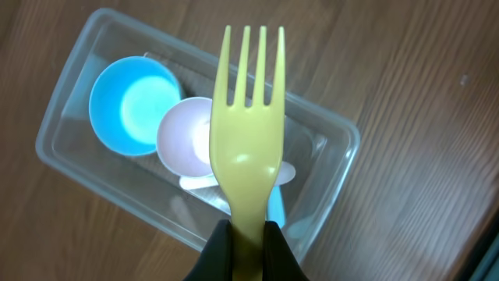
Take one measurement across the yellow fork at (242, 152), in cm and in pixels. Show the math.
Real size ≈ 2.5 cm
Endpoints: (209, 151), (281, 154)
Apparent size = √((281 - 209)² + (154 - 151)²) = 72 px
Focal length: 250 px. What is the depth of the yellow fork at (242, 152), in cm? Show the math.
Distance from the camera = focal length × real size / apparent size = 250 × 2.5 / 72 = 8.7 cm
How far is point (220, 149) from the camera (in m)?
0.09
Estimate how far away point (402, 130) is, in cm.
32.7
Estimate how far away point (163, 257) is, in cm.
37.1
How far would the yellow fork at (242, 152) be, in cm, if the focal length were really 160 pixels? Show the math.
Distance from the camera = focal length × real size / apparent size = 160 × 2.5 / 72 = 5.6 cm
